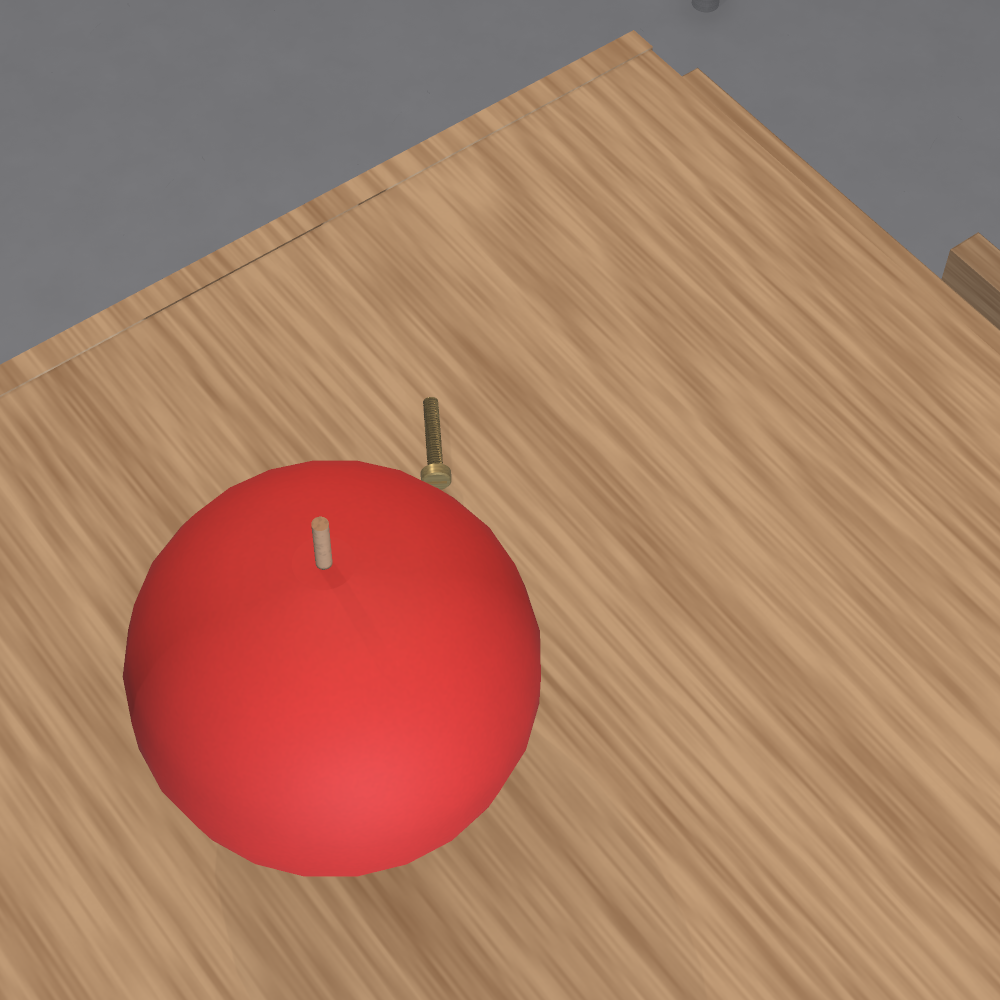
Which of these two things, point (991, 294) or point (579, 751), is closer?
point (579, 751)

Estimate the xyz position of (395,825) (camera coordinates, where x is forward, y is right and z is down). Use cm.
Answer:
(29.9, -1.5, 4.8)

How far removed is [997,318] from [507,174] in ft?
0.790

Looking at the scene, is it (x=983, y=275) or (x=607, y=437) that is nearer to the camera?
(x=607, y=437)

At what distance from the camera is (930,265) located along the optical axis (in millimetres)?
1861

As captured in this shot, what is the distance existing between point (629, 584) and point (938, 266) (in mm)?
1558

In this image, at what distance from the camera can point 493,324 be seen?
401 millimetres

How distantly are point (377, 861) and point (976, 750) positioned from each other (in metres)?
0.110

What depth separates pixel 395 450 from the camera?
383 millimetres

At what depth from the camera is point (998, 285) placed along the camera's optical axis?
606 mm

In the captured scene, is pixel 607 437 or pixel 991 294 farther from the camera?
pixel 991 294

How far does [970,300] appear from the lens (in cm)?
62.0

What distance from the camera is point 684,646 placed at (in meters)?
0.360

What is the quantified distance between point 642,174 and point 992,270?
0.717 feet

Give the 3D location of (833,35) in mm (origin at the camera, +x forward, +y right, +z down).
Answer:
(2035, 336, -467)

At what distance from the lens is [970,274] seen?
24.13 inches

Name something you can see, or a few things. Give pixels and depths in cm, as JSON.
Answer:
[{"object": "bolt", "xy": [434, 447], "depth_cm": 37.9}]

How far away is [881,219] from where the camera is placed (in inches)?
74.53
